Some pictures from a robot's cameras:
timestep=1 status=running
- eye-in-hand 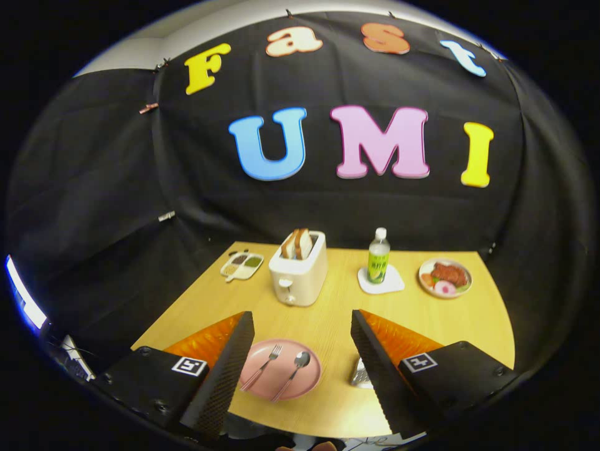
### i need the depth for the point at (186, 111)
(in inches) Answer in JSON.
{"value_in": 28.8}

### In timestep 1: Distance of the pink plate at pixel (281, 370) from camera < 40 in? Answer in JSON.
{"value": true}

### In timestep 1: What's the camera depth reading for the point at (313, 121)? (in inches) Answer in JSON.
{"value_in": 25.5}

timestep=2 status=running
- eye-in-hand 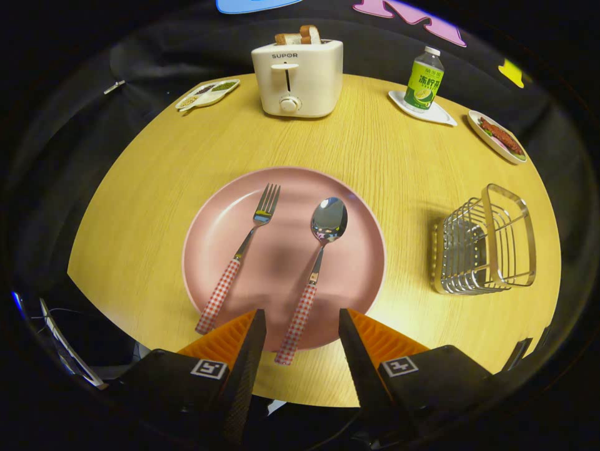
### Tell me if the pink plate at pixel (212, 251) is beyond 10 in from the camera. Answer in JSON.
{"value": false}

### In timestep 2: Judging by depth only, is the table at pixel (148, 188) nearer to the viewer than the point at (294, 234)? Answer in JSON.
{"value": false}

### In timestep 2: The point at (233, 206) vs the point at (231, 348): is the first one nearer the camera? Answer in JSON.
{"value": false}

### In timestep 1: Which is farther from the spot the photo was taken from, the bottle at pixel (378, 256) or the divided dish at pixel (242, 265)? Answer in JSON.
{"value": "divided dish"}

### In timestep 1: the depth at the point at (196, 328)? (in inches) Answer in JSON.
{"value_in": 20.2}

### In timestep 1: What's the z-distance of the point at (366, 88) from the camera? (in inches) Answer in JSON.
{"value_in": 20.7}

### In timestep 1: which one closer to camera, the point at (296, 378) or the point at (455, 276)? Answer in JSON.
{"value": "point at (296, 378)"}

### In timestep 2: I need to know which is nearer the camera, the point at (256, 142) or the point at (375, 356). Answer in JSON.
{"value": "point at (375, 356)"}

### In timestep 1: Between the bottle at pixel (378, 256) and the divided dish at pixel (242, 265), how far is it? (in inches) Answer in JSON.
{"value_in": 21.1}

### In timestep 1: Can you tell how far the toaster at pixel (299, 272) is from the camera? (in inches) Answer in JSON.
{"value_in": 19.9}

